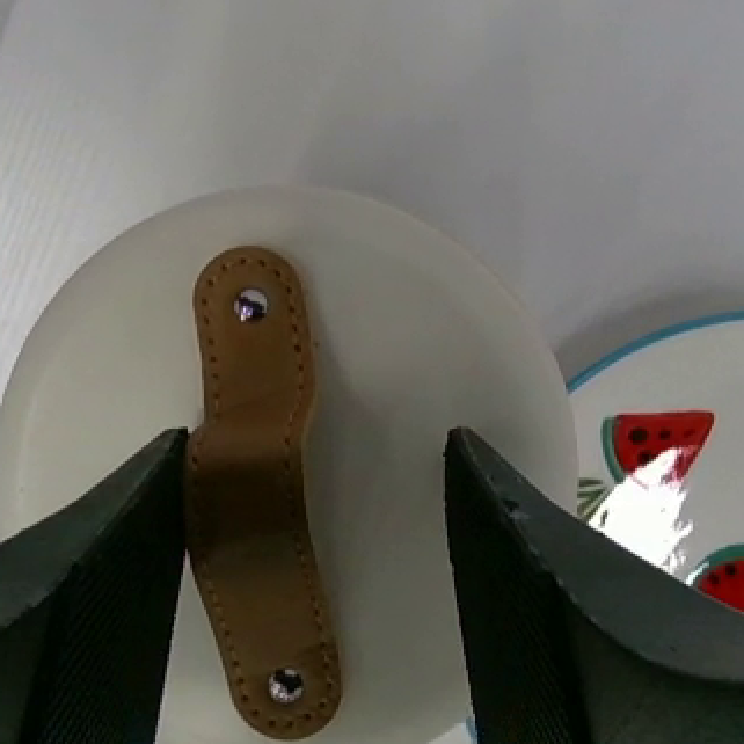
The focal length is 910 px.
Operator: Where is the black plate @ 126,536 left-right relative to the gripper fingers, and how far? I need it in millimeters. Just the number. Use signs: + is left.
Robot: Not in the image
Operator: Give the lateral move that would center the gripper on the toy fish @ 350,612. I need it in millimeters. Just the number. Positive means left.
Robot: Toy fish not visible
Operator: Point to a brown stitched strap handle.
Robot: 263,483
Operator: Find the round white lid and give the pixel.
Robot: 395,362
